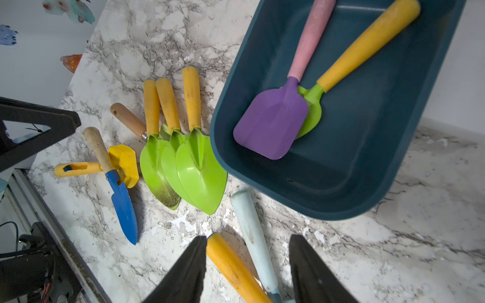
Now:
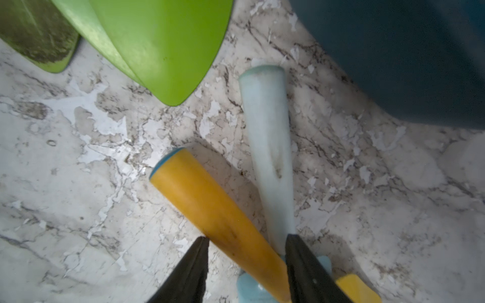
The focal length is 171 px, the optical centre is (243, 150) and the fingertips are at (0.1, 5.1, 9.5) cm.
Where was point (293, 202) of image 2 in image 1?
[266, 258]
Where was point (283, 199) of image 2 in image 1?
[257, 255]
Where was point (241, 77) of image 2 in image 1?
[233, 197]
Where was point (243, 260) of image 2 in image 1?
[242, 291]
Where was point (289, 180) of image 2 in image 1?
[259, 244]
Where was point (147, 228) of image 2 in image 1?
[206, 280]
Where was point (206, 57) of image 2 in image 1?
[220, 191]
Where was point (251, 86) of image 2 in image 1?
[235, 202]
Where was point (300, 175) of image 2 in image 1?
[277, 241]
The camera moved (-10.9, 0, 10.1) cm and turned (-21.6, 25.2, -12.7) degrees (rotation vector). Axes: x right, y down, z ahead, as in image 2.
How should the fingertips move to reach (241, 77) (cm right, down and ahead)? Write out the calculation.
Match in image 1: (233, 197)
Lens distortion: small
Corrected for the turn = (233, 197) rotated by (21.6, -25.2, 12.7) degrees = (147, 120)
Parallax in x = 147 − 241 = -94 px
Pixels from centre = 147 − 243 = -96 px
Depth = (focal length × move right − pixels from centre × move ahead) / parallax = (171 × (-10.9) − (-96) × 10.1) / (-94) = (-1863.9 − (-969.6)) / (-94) = -894.3 / (-94) = 9.5 cm
Right of the camera ≈ -0.1 cm
Down from the camera ≈ -3.8 cm
From the fingertips = (right, down, depth) − fingertips = (-0.1, -3.8, 9.5) − (0.1, 5.1, 9.5) = (-0.2, -8.9, 0.0) cm
Would the fingertips close on that exact spot? no
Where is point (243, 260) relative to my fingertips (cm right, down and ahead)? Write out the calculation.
Match in image 1: (242, 291)
Lens distortion: small
Corrected for the turn = (242, 291) rotated by (21.6, -25.2, 12.7) degrees = (146, 205)
Parallax in x = 146 − 243 = -97 px
Pixels from centre = 146 − 243 = -97 px
Depth = (focal length × move right − pixels from centre × move ahead) / parallax = (171 × (-10.9) − (-97) × 10.1) / (-97) = (-1863.9 − (-979.7)) / (-97) = -884.2 / (-97) = 9.1 cm
Right of the camera ≈ 0.0 cm
Down from the camera ≈ 5.5 cm
From the fingertips = (right, down, depth) − fingertips = (0.0, 5.5, 9.1) − (0.1, 5.1, 9.5) = (-0.1, 0.4, -0.4) cm
Would the fingertips close on that exact spot? yes
